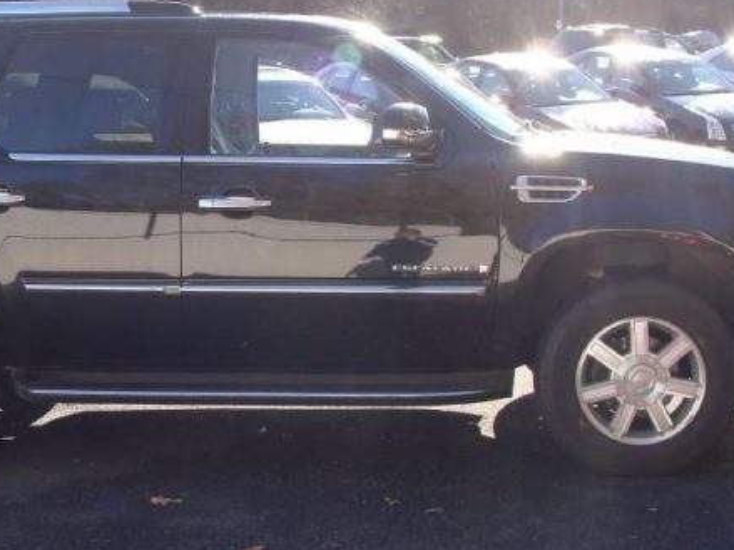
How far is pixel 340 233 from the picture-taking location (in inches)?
224

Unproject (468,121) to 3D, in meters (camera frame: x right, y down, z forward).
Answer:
(0.44, -0.66, 5.80)

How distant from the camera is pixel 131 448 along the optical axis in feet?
21.0

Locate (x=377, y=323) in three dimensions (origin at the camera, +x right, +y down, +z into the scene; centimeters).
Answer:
(4, 20, 571)

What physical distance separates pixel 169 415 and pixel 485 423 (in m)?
1.64

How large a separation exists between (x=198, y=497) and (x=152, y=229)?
1144 mm

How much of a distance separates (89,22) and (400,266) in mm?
1756

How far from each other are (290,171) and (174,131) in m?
0.54

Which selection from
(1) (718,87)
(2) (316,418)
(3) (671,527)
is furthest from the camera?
(1) (718,87)

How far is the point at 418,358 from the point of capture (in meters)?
5.77

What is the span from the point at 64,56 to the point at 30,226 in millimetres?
784

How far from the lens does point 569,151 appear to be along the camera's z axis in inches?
227

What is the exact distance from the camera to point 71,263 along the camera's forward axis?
18.8 feet

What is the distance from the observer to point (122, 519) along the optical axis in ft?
17.6

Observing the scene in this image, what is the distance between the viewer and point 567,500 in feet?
18.4

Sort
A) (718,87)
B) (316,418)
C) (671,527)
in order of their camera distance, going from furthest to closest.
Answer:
(718,87) → (316,418) → (671,527)

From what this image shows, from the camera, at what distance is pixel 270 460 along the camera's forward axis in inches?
244

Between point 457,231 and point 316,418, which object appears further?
point 316,418

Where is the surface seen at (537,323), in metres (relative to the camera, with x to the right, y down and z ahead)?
(0.73, 0.21, 5.87)

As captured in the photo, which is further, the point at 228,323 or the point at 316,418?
the point at 316,418

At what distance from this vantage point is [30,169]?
5708 mm

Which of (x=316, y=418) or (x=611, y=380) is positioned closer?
(x=611, y=380)

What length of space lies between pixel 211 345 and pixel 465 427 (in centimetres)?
158
